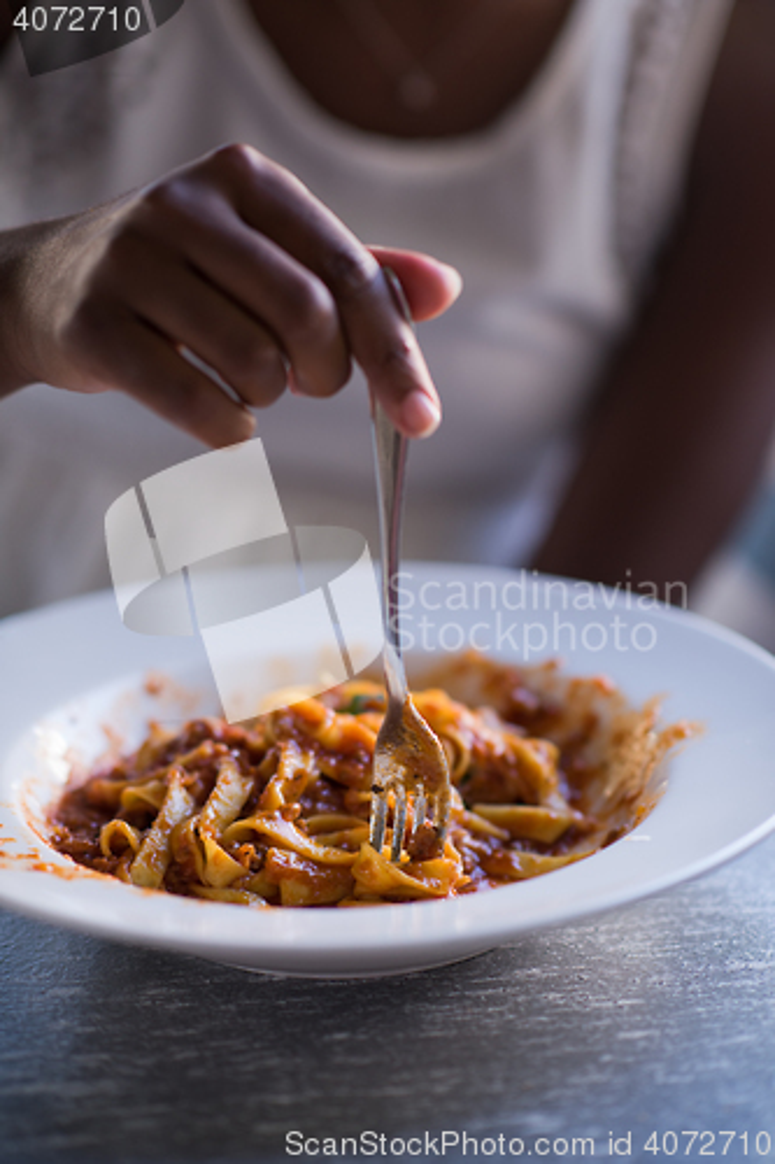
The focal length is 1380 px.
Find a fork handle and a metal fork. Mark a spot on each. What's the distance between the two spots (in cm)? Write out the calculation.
Fork handle: at (392, 520), depth ≈ 39.8 cm
Metal fork: at (403, 720), depth ≈ 43.3 cm
Offset in the image plane ≈ 6.1 cm
Depth offset = 43.3 - 39.8 = 3.5 cm
Total distance = √(offset in the image plane² + depth offset²) = √(6.1² + 3.5²) = 7.0 cm
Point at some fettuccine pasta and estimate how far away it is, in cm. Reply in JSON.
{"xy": [322, 795], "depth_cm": 47.0}
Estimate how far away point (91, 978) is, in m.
0.39
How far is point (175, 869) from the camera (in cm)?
43.3
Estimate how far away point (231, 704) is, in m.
0.57
